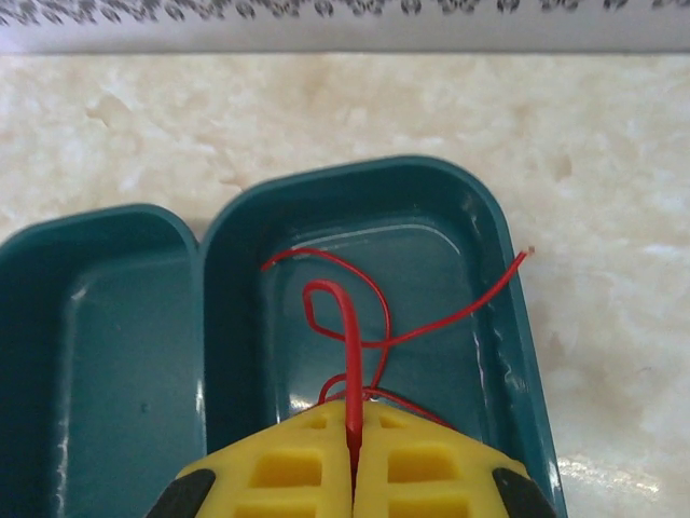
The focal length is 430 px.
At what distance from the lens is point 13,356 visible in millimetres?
283

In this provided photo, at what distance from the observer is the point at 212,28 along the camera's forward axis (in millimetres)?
327

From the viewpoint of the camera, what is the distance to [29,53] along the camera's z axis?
40.5cm

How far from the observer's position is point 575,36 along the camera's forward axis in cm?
27.2

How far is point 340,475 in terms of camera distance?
2.45 inches

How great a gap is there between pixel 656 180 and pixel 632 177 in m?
0.013

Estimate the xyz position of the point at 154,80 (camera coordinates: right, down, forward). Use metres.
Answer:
(-0.164, -0.158, 0.363)

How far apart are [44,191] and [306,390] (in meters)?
0.292

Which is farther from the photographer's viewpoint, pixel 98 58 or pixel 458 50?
pixel 98 58

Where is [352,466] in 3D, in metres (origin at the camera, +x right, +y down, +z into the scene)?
(0.001, 0.032, 0.066)

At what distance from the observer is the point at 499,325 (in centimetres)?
22.0

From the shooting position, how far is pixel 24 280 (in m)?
0.290

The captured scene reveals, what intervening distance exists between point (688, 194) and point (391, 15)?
216 mm

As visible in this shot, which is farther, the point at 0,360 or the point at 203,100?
the point at 203,100

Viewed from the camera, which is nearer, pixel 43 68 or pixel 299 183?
pixel 299 183

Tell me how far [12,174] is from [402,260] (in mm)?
360

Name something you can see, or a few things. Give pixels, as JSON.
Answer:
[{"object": "red cable", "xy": [350, 324]}]

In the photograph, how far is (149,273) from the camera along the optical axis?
31.6 cm
